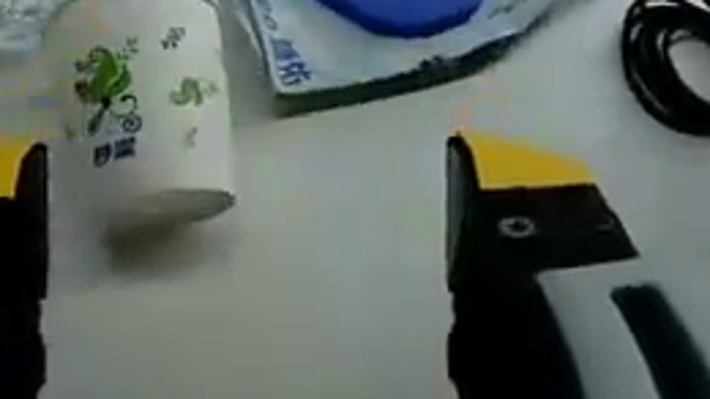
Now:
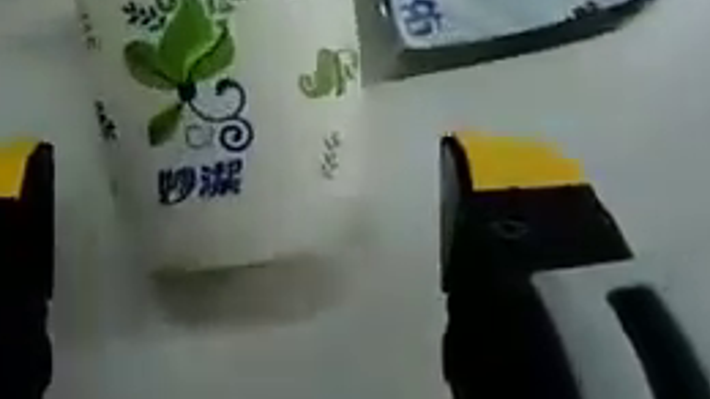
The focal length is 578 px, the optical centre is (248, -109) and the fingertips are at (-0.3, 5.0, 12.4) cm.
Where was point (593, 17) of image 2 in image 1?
[441, 67]
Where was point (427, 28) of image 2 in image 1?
[297, 80]
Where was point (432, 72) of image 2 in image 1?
[315, 111]
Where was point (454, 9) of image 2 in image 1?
[320, 67]
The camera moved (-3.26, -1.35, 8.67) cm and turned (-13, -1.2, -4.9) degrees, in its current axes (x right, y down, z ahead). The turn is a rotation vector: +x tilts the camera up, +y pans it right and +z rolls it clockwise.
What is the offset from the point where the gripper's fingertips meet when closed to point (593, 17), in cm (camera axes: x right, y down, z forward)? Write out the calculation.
Match in image 1: (441, 67)
Lens distortion: too large to triangulate
Depth by eye ≈ 19.3 cm
Right of the camera ≈ 13.6 cm
Down from the camera ≈ 4.9 cm
Offset = (right, down, depth) - fingertips = (13.6, 4.9, 19.3) - (-0.3, 5.0, 12.4) = (13.9, -0.1, 6.9) cm
Between the fingers? no
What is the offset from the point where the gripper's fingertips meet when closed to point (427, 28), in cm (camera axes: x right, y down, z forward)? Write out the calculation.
Match in image 1: (297, 80)
Lens distortion: small
Corrected for the turn = (297, 80) rotated by (13, 1.2, 4.9) degrees = (297, -53)
Parallax in x = 297 - 427 = -130 px
Pixels from centre = 297 - 248 = 49 px
Depth = (focal length · move right - pixels from centre · move ahead) / parallax = (578 · (-3.26) - 49 · 8.67) / (-130) = (-1884.28 - 424.83) / (-130) = -2309.11 / (-130) = 17.8 cm
Right of the camera ≈ 5.8 cm
Down from the camera ≈ 4.4 cm
Offset = (right, down, depth) - fingertips = (5.8, 4.4, 17.8) - (-0.3, 5.0, 12.4) = (6.1, -0.6, 5.4) cm
Between the fingers? no
